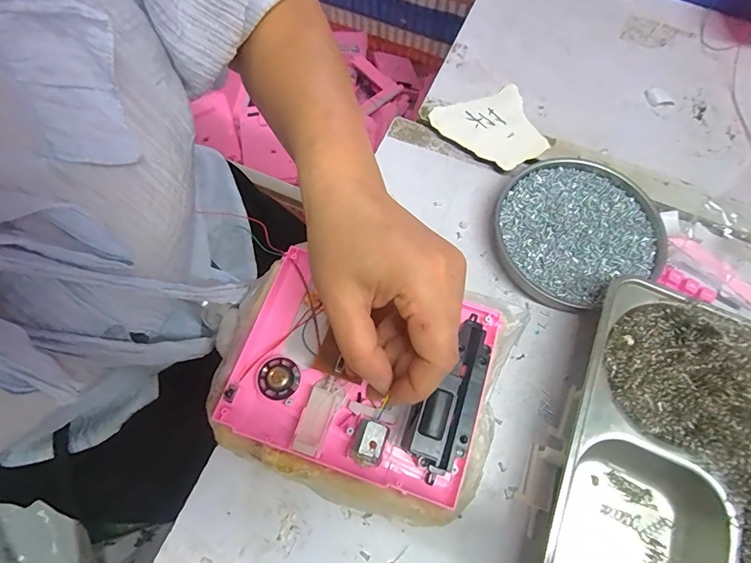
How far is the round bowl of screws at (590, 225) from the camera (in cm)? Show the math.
Edges: (493, 234), (666, 234)
Physical span ≈ 14.8 cm
Span in the image = 666 - 493 = 173 px
Focal length ≈ 410 px
Depth = focal length · physical span / span in the image = 410 · 14.8 / 173 = 35.1 cm
